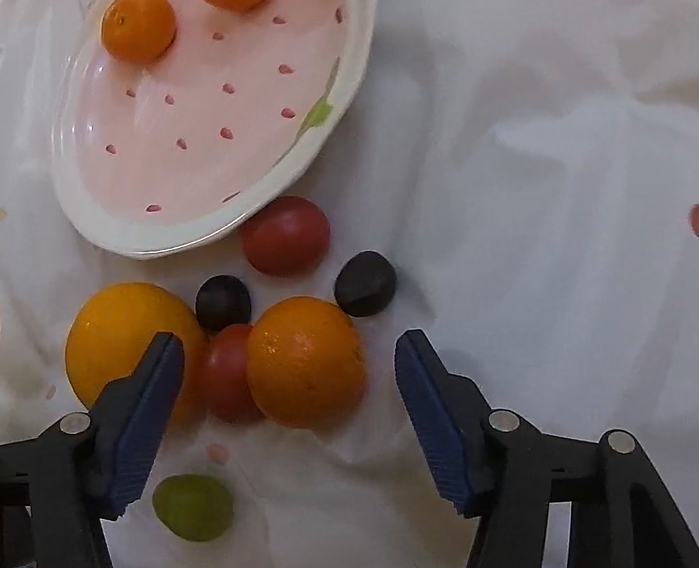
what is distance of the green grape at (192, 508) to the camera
144 mm
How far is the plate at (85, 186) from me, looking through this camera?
191 mm
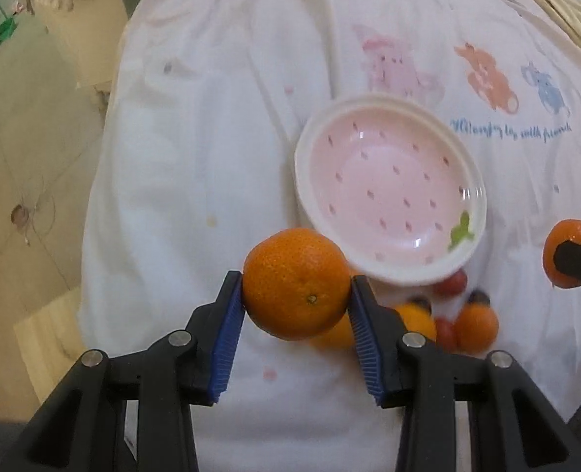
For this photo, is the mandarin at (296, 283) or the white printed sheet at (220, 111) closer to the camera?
the mandarin
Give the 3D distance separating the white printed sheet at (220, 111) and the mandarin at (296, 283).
225 mm
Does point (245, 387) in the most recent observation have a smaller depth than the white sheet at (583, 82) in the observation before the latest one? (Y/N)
N
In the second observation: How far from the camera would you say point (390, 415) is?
204 mm
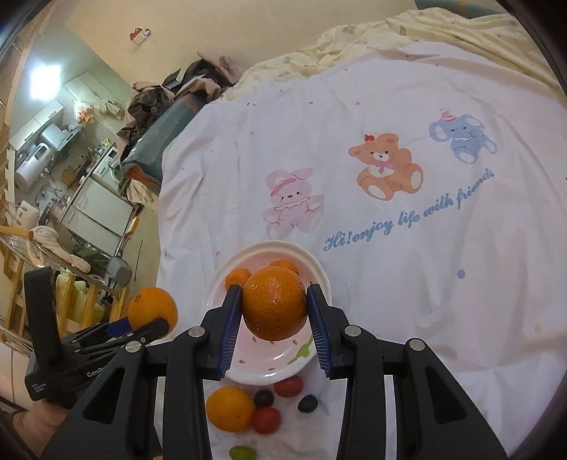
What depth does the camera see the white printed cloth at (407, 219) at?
241 mm
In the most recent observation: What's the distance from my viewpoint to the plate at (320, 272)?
256 mm
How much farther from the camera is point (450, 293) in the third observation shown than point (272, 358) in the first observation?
41 mm
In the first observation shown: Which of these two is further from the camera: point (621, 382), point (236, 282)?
point (236, 282)
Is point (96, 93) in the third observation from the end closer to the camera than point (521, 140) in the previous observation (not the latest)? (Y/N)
Y
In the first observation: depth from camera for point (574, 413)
112 mm
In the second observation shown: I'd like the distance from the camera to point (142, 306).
208 mm
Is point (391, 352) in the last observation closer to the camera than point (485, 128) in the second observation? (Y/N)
Y
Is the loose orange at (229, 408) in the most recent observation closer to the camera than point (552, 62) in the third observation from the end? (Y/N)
N
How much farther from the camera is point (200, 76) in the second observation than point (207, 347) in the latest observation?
202 mm
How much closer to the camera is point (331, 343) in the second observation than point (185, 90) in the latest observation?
552 mm
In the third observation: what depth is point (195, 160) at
570 mm
